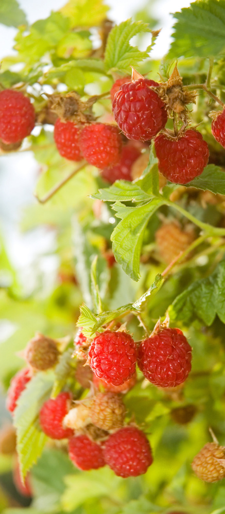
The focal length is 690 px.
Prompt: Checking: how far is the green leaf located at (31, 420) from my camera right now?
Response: about 30.0 centimetres

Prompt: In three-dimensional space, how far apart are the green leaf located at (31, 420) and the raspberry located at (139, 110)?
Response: about 14.4 centimetres

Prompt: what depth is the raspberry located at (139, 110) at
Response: about 23.3 centimetres

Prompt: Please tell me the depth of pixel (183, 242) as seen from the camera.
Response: about 32.1 centimetres

